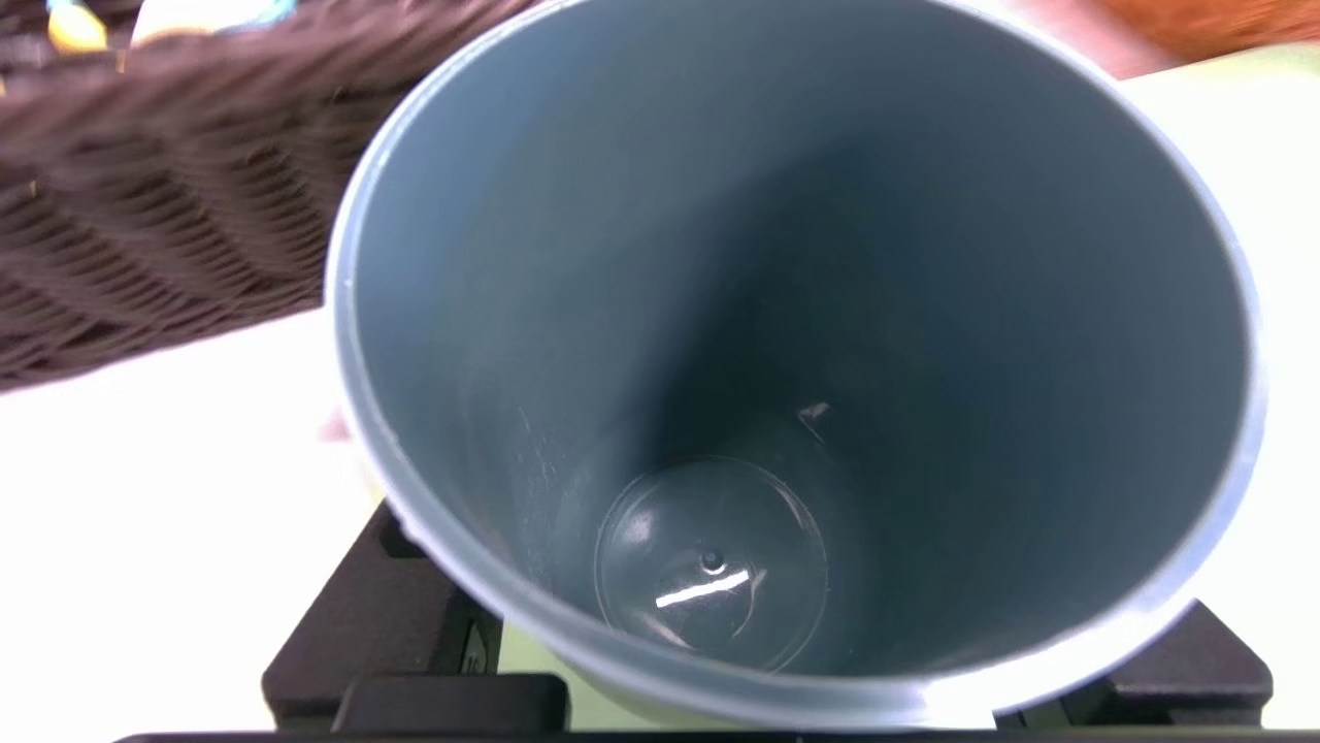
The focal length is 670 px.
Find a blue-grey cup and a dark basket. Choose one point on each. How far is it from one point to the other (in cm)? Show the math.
Blue-grey cup: at (790, 282), depth ≈ 13.7 cm
Dark basket: at (186, 140), depth ≈ 11.8 cm
Gap in the image plane ≈ 11.4 cm
Depth gap = 13.7 − 11.8 = 1.9 cm
Total distance = √(gap in the image plane² + depth gap²) = √(11.4² + 1.9²) = 11.6 cm
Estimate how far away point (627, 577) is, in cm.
16.7
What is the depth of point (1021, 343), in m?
0.10
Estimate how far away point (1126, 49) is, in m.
0.28
